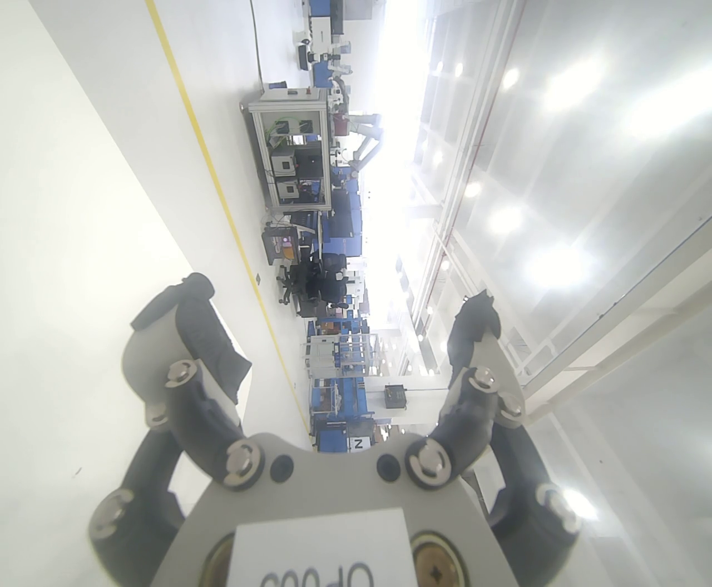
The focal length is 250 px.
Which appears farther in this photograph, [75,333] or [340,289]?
[340,289]

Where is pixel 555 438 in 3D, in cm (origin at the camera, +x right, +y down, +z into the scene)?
(373.4, 257.3, 435.1)

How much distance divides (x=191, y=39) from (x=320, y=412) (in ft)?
21.578

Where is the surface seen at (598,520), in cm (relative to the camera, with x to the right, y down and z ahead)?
(366.1, 327.8, 354.8)

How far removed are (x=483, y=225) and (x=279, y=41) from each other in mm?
4788

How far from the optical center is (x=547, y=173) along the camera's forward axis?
3.451m

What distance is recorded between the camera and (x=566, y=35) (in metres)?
3.023

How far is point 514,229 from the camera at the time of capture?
4.100m

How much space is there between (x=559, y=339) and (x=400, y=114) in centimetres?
523.4

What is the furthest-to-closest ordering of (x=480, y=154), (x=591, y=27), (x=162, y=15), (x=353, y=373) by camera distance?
(x=353, y=373) > (x=480, y=154) > (x=591, y=27) > (x=162, y=15)

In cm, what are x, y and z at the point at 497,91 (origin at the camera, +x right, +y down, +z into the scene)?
(259.8, -336.5, 417.1)

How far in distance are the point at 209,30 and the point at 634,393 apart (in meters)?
5.960

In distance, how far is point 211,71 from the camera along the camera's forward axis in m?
2.054

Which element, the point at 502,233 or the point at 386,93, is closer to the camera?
the point at 502,233

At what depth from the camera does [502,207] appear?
4314 millimetres

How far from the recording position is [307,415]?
5877mm

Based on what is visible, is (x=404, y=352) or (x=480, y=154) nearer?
(x=480, y=154)

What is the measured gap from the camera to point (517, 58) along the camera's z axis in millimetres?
3736

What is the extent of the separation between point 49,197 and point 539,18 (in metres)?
5.558

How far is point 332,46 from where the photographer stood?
498.6 cm

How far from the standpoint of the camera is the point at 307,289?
4399 mm

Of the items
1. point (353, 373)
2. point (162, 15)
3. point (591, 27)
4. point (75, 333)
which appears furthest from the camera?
point (353, 373)

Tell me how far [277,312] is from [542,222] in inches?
162.12
